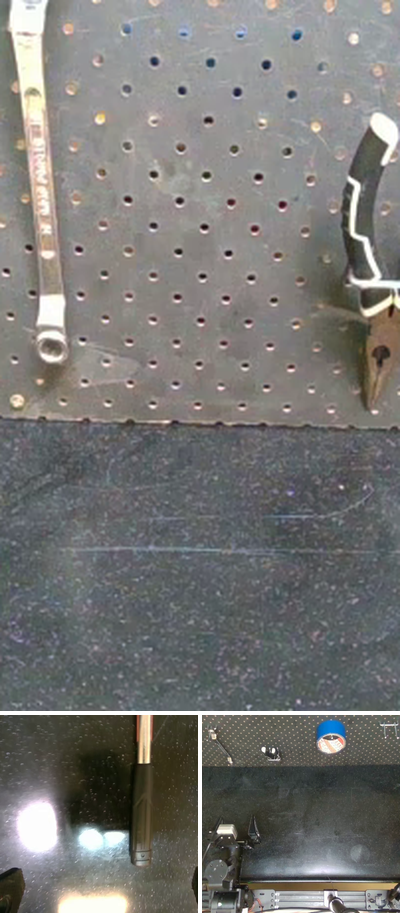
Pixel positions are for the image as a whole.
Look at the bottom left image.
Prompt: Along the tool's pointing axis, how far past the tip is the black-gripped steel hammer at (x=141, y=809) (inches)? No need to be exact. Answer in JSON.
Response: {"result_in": 2}

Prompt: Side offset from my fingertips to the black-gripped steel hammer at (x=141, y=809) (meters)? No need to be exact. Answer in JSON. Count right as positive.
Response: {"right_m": 0.02}

